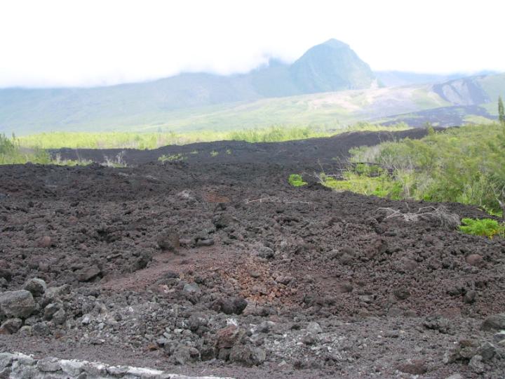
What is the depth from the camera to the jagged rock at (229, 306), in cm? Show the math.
Opposite edges: (212, 304), (246, 306)
Actual size across the view ≈ 34.3 cm
Size in pixels = √((246 - 212)² + (306 - 304)²) = 34 px
Focal length ≈ 580 px
Depth = focal length × actual size / size in pixels = 580 × 34.3 / 34 = 585.1 cm
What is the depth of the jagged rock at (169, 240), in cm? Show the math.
Opposite edges: (157, 240), (179, 240)
Actual size across the view ≈ 30.7 cm
Size in pixels = 179 - 157 = 22 px
Depth = focal length × actual size / size in pixels = 580 × 30.7 / 22 = 809.4 cm
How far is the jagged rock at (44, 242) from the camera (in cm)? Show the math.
Opposite edges: (37, 241), (52, 241)
Actual size across the view ≈ 22.4 cm
Size in pixels = 52 - 37 = 15 px
Depth = focal length × actual size / size in pixels = 580 × 22.4 / 15 = 866.1 cm
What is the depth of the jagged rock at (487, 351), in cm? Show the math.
Opposite edges: (494, 346), (482, 360)
Actual size across the view ≈ 12.9 cm
Size in pixels = √((494 - 482)² + (360 - 346)²) = 18 px
Depth = focal length × actual size / size in pixels = 580 × 12.9 / 18 = 415.7 cm
